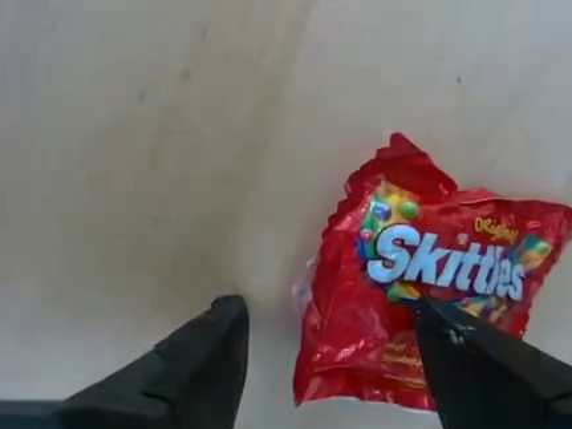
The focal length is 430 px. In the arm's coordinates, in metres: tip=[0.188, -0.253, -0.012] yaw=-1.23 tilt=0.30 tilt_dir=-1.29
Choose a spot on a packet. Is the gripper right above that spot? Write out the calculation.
Packet: pixel (424, 238)
Where the gripper would land: (338, 317)
Gap right in the picture ~ 0.017 m
Gap up in the picture ~ 0.023 m
Picture right, in the arm's axes = (cos(yaw), sin(yaw)) = (cos(-1.23), sin(-1.23)) = (0.334, -0.942)
Picture up, in the arm's axes = (-sin(yaw), cos(yaw)) = (0.942, 0.334)
Move = gap right * picture right + gap up * picture up = 0.017 * (0.334, -0.942) + 0.023 * (0.942, 0.334) = (0.027, -0.008) m
New position = tip + move = (0.188, -0.253) + (0.027, -0.008) = (0.215, -0.261) m
Length of the move = sqrt(0.027**2 + (-0.008)**2) = 0.028 m
Lined up (within 0.02 m)? 0.028 >= 0.02, so no
